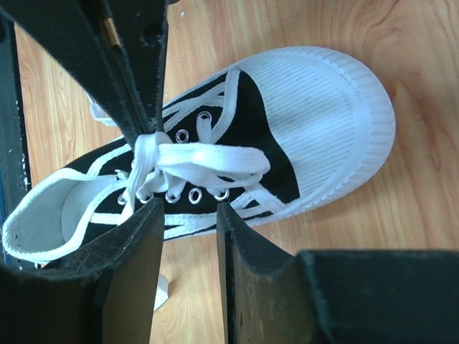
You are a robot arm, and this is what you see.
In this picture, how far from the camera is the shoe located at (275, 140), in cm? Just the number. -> 14.9
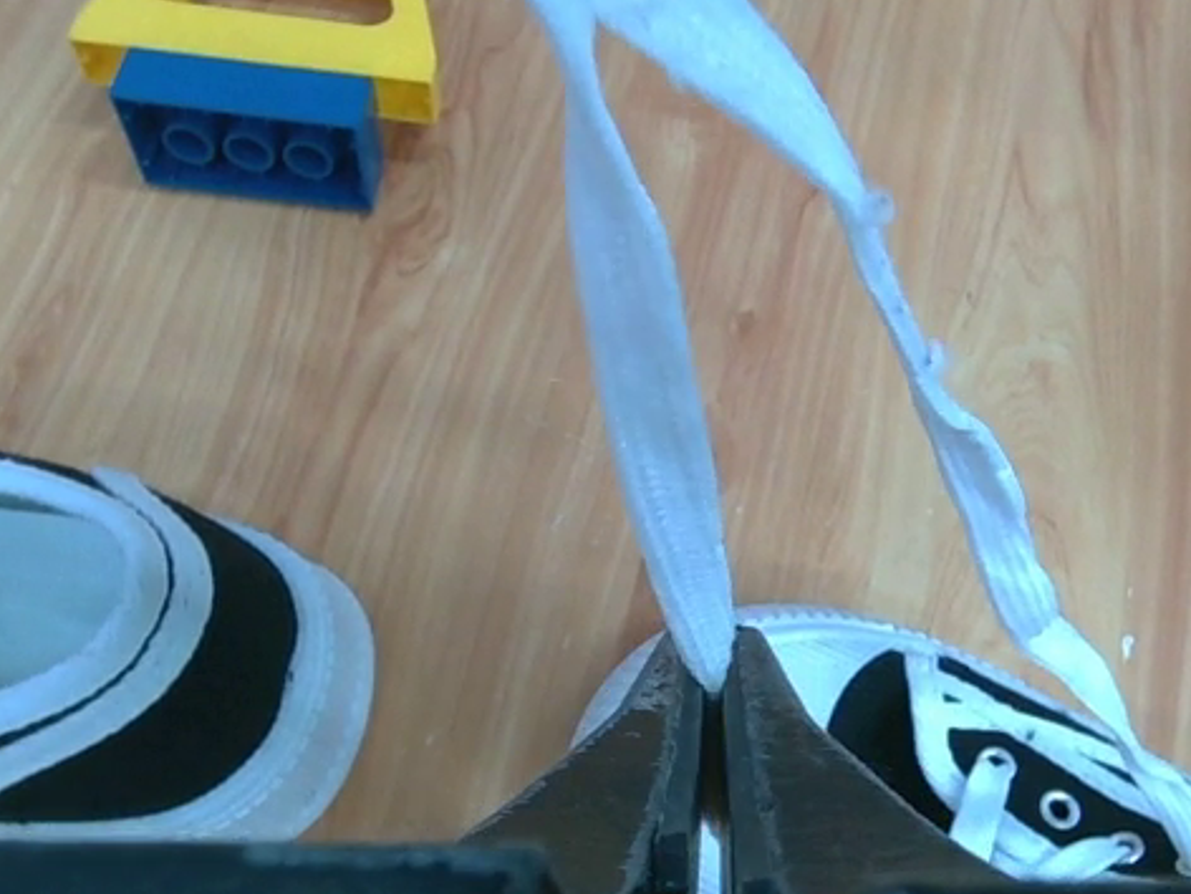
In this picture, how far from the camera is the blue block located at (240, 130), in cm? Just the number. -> 29.1
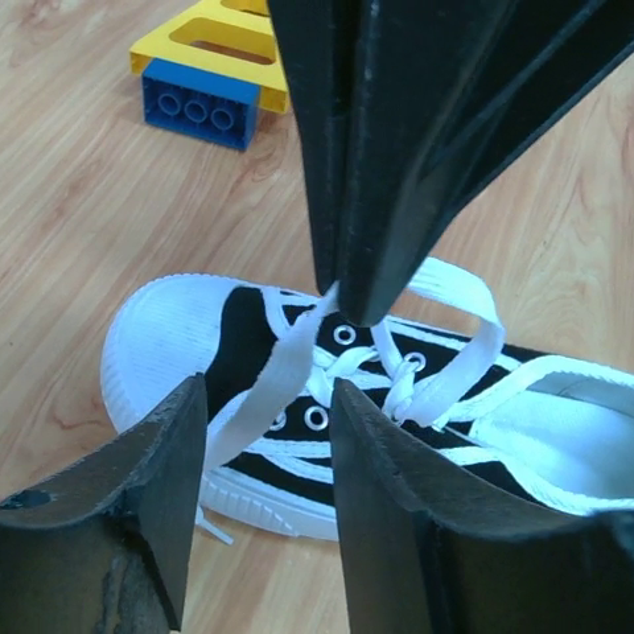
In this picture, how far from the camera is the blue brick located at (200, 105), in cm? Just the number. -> 32.9
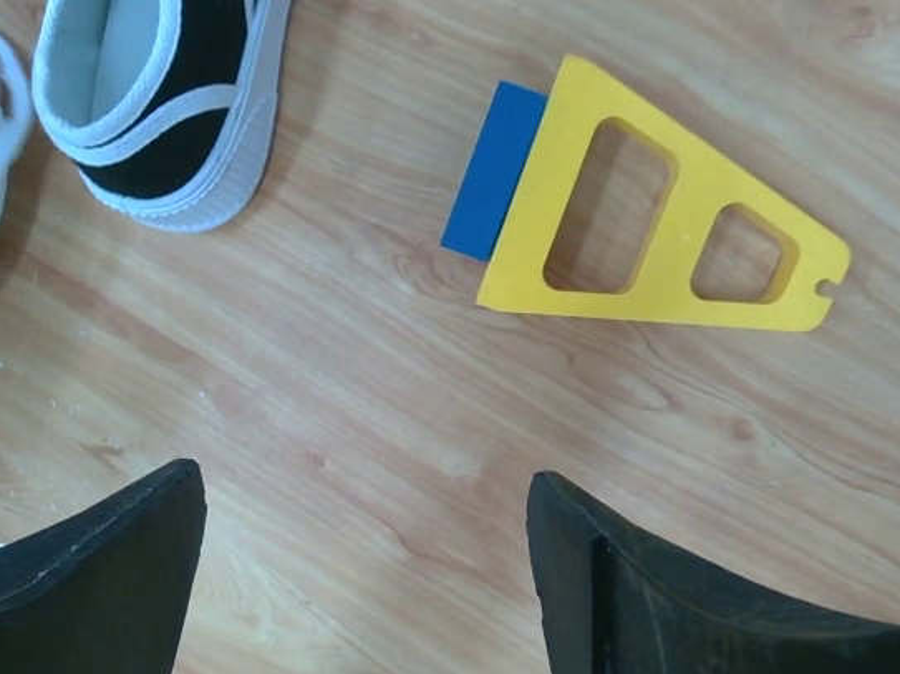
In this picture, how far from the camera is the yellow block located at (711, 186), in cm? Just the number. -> 25.8
